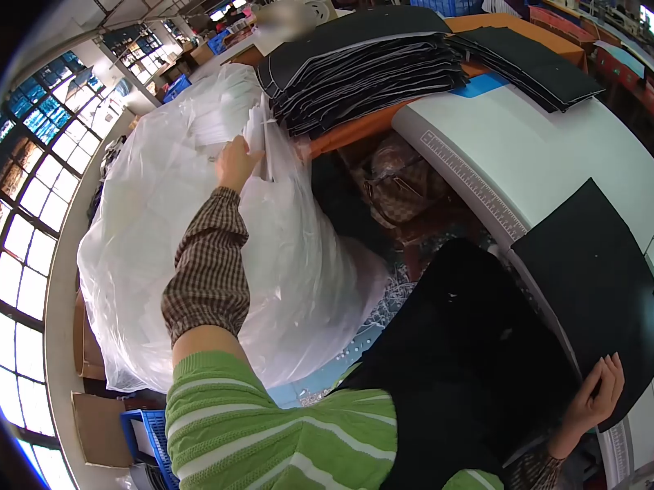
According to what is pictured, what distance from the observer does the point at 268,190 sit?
0.451 m

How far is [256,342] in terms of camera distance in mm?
399

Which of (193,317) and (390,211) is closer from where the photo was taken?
(193,317)

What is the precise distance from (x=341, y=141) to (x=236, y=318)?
368 mm

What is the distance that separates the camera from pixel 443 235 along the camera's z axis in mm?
1030

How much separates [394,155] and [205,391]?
1.893ft

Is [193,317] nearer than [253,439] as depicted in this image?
No

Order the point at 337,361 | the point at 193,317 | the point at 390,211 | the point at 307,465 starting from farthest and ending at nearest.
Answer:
the point at 337,361, the point at 390,211, the point at 193,317, the point at 307,465

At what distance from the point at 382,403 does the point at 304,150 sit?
43.8cm

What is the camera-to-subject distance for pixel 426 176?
22.29 inches

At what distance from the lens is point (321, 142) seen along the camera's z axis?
46.3 cm

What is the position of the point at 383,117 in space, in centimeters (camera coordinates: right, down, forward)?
(10.5, -25.6, 44.5)

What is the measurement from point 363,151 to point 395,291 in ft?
2.088

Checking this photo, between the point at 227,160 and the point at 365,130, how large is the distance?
26.8 centimetres

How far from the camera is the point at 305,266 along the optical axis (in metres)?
0.449

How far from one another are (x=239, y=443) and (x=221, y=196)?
1.109 ft

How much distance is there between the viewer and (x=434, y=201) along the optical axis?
25.35 inches

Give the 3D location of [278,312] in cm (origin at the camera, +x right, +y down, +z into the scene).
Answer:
(-8.2, 11.0, 40.1)

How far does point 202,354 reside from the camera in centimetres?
20.7

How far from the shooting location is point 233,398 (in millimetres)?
164

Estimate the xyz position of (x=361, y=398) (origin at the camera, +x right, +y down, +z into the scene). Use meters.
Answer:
(0.035, 0.175, 0.246)

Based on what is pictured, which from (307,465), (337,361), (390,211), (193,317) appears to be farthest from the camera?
(337,361)
